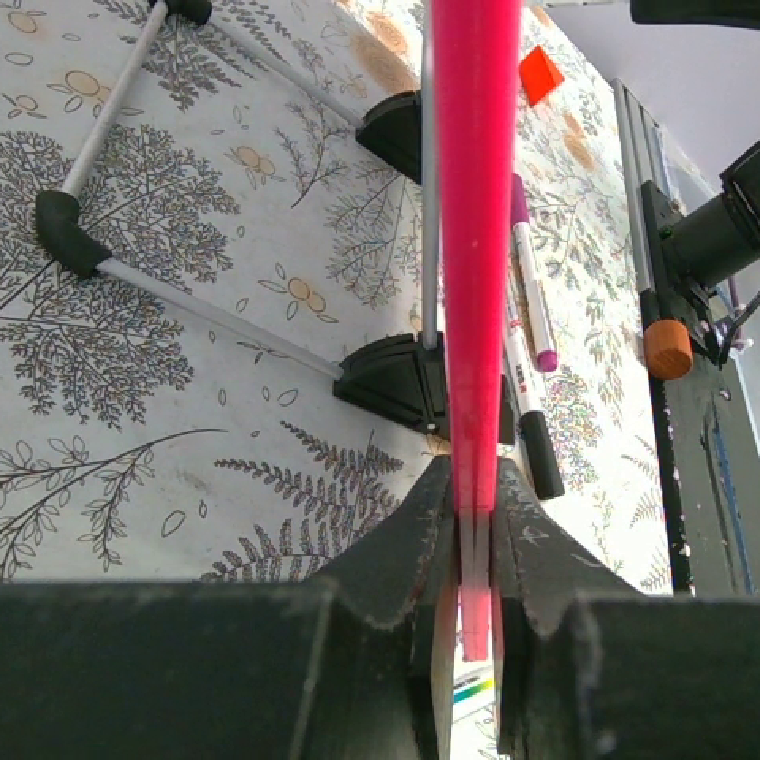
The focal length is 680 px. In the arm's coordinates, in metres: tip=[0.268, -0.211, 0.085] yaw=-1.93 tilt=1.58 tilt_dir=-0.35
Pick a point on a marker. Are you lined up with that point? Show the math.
Marker: at (547, 352)
Going straight down, the gripper lands at: (290, 585)
Error right in the picture ~ 0.112 m
Error up in the picture ~ 0.159 m
Picture right, in the arm's axes = (cos(yaw), sin(yaw)) = (cos(-1.93), sin(-1.93)) = (-0.352, -0.936)
Picture up, in the arm's axes = (-sin(yaw), cos(yaw)) = (0.936, -0.352)
Move = error right * picture right + error up * picture up = 0.112 * (-0.352, -0.936) + 0.159 * (0.936, -0.352) = (0.109, -0.161) m
Target = tip + move = (0.268, -0.211) + (0.109, -0.161) = (0.377, -0.372) m
Length of the move = sqrt(0.109**2 + (-0.161)**2) = 0.194 m
Lined up (within 0.02 m)? 0.194 >= 0.02, so no
